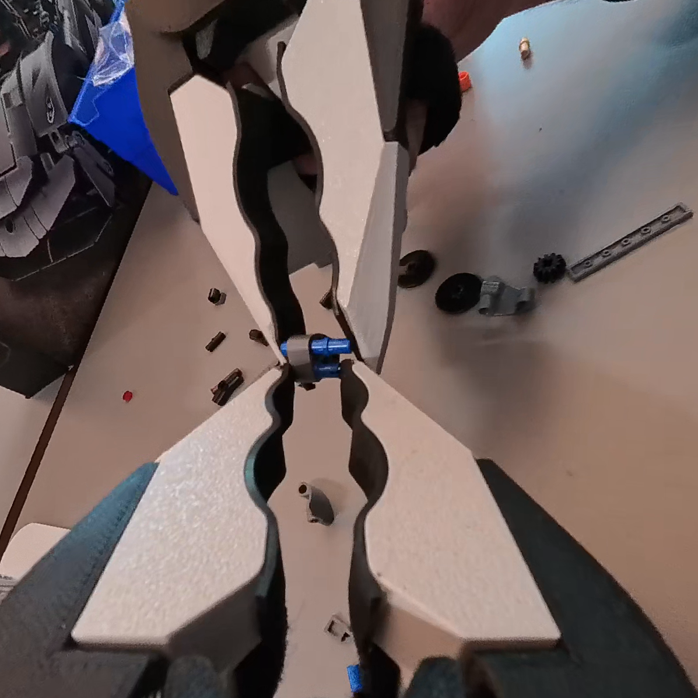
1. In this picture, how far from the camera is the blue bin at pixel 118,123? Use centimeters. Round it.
I'd estimate 41 centimeters.
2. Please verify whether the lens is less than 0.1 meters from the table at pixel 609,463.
No.
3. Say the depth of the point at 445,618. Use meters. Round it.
Looks like 0.06 meters.
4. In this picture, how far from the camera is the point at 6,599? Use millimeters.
Maybe 60 millimeters.
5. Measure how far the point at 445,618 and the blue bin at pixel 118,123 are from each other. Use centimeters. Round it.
About 46 centimeters apart.
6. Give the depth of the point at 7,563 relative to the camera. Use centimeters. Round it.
Roughly 33 centimeters.
